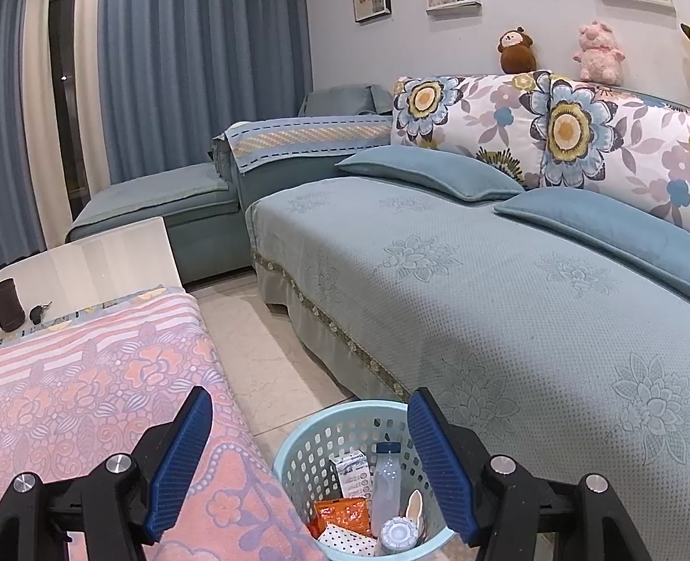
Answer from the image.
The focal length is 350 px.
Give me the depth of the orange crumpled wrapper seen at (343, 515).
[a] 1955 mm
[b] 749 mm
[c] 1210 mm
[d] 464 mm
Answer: [d]
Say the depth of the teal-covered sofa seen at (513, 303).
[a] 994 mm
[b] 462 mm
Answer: [b]
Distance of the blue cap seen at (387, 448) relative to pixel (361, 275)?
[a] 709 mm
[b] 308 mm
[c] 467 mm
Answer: [b]
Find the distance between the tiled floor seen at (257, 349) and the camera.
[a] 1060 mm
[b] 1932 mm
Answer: [a]
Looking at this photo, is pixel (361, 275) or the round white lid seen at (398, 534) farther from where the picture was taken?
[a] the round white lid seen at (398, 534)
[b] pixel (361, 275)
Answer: [b]
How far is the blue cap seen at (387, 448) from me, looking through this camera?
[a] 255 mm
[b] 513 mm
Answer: [b]
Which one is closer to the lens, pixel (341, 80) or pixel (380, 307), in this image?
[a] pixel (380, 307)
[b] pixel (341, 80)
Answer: [a]
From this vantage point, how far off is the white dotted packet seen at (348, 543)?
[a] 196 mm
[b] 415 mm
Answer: [b]
